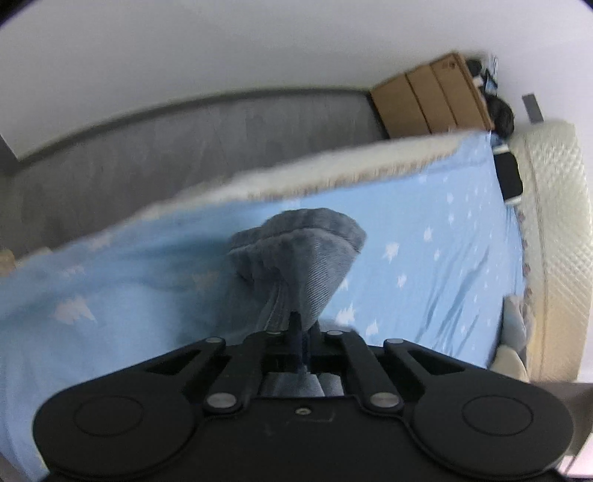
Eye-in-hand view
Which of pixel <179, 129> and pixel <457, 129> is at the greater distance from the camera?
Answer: I'd go with pixel <457, 129>.
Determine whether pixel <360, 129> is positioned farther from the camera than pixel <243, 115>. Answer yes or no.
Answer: yes
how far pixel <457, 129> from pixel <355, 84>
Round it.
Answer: About 51 cm, straight-line.
